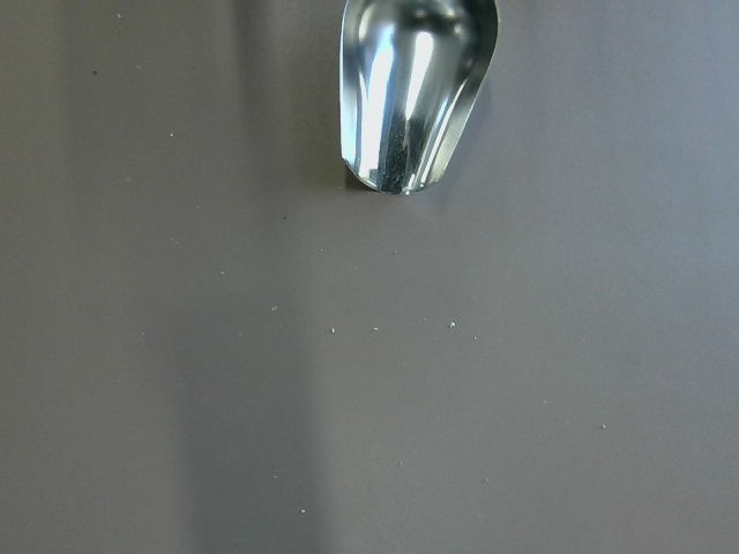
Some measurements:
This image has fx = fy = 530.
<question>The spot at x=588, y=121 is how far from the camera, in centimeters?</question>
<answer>approximately 36.0 centimeters</answer>
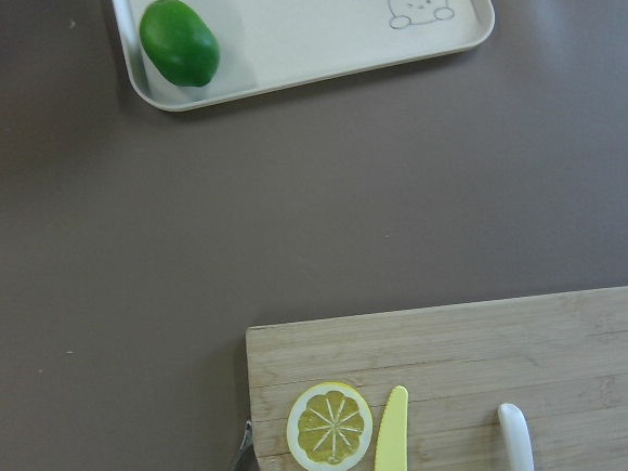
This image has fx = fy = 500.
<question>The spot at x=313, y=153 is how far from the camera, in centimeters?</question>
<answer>approximately 40.2 centimeters</answer>
